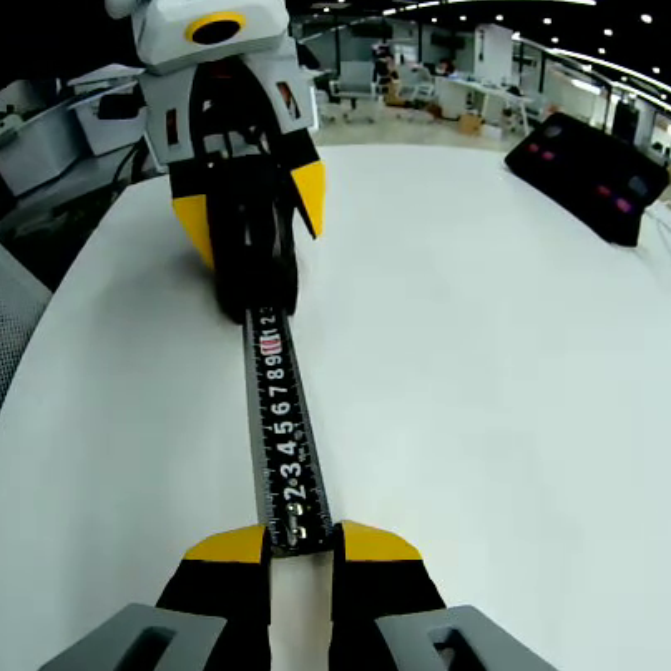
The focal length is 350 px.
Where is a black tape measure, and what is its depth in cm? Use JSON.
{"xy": [296, 517], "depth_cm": 11.7}
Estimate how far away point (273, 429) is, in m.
0.148
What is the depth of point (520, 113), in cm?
279.0
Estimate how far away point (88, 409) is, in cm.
17.7
